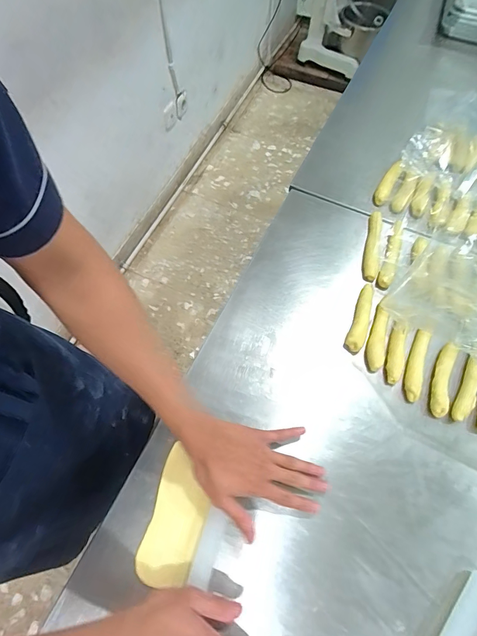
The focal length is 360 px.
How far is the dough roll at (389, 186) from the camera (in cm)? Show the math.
Edge pixels: (399, 160), (375, 206)
Physical size: about 10.0 cm
Size in pixels = sqrt((399 - 375)^2 + (206 - 160)^2) = 52 px
Distance from the camera = focal length * physical size / size in pixels = 360 * 10.0 / 52 = 69.2 cm
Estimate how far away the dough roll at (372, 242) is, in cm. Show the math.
Edge pixels: (376, 211), (369, 282)
Physical size: about 12.7 cm
Size in pixels = sqrt((376 - 369)^2 + (282 - 211)^2) = 71 px
Distance from the camera = focal length * physical size / size in pixels = 360 * 12.7 / 71 = 64.4 cm
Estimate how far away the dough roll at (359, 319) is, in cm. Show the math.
Edge pixels: (372, 285), (351, 353)
Physical size: about 11.5 cm
Size in pixels = sqrt((372 - 351)^2 + (353 - 285)^2) = 71 px
Distance from the camera = focal length * physical size / size in pixels = 360 * 11.5 / 71 = 58.3 cm
